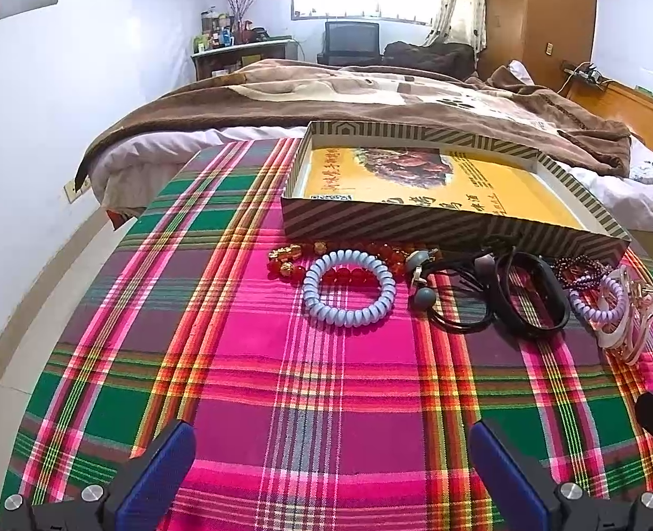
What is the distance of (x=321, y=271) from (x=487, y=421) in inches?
5.19

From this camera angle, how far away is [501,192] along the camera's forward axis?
1.064ft

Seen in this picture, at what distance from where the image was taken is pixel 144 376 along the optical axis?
0.515 ft

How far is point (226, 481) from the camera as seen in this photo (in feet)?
0.376

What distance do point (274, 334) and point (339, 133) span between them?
0.319 meters

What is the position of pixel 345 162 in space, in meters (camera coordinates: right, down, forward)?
(0.021, -0.121, 0.369)

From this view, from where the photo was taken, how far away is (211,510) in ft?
0.339

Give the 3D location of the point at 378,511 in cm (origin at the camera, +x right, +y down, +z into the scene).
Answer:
(2.1, 9.8, 10.5)

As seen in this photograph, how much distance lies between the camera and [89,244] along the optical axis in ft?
4.015

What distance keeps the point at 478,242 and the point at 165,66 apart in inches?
90.73

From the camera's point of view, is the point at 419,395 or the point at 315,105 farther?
the point at 315,105

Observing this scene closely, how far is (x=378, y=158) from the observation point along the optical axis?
0.378 metres

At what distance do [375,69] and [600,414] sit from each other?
1.941 metres

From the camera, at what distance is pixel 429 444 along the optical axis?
12.8cm

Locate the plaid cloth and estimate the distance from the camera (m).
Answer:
(337,433), 0.135 m

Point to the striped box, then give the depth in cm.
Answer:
[444, 229], 23.4 cm

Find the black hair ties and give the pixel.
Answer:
(466,293)

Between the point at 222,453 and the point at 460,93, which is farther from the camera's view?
the point at 460,93

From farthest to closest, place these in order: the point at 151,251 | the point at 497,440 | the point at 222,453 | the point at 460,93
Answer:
the point at 460,93 → the point at 151,251 → the point at 222,453 → the point at 497,440

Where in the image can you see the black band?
(530, 293)

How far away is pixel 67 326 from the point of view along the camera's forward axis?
187 mm

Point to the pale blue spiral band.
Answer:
[350, 288]
